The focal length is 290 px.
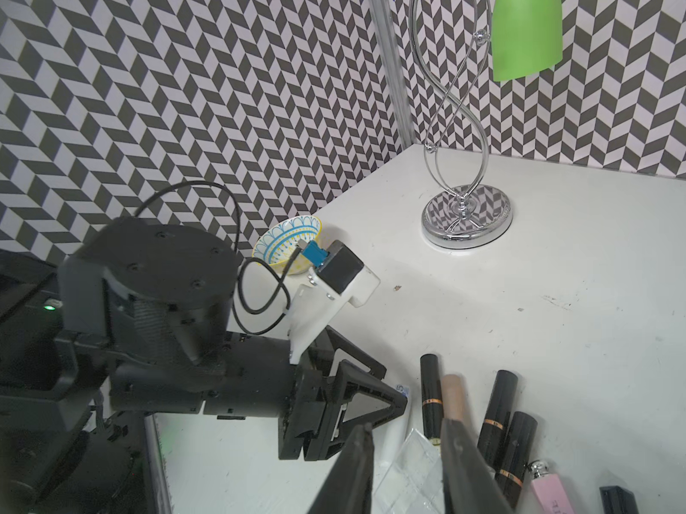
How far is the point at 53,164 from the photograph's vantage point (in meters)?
0.474

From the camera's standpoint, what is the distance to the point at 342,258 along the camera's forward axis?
229 millimetres

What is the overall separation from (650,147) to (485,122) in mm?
275

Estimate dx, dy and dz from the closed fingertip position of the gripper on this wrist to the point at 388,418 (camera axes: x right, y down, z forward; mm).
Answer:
(27, 85, 165)

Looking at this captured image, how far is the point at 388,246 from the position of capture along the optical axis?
19.14 inches

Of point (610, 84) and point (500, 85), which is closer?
point (610, 84)

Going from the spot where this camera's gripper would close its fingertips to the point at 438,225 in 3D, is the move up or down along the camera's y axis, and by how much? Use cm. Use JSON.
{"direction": "up", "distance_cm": 10.1}

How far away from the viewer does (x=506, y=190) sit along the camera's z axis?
47.9 cm

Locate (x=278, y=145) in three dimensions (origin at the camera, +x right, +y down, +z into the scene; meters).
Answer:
(-0.122, -0.210, 0.622)

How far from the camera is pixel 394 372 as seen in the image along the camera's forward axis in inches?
12.28

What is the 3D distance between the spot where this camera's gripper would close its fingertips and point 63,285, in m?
0.178

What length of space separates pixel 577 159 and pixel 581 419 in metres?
0.430

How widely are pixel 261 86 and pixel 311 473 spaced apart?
57.9cm

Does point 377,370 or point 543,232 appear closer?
point 377,370

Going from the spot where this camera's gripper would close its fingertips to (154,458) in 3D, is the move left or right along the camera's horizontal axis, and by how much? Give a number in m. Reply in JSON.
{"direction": "left", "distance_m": 0.224}

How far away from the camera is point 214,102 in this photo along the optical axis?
54.1cm

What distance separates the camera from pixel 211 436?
344mm

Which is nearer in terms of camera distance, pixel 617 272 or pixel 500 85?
pixel 617 272

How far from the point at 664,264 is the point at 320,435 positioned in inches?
16.27

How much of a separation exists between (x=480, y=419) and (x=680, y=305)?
240 mm

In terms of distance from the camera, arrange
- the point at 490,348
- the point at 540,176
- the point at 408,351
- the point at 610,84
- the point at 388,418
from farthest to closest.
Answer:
the point at 540,176 > the point at 610,84 > the point at 408,351 > the point at 490,348 > the point at 388,418

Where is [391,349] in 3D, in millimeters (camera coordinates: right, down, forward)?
(61, 104, 336)

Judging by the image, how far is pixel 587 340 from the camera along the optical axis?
0.254 meters

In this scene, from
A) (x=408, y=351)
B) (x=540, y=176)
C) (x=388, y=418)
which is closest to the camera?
(x=388, y=418)

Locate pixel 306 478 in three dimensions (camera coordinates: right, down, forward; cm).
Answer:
(-3.2, 19.5, 27.1)

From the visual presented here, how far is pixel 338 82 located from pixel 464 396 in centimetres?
62.9

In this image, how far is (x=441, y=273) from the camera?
39.5 cm
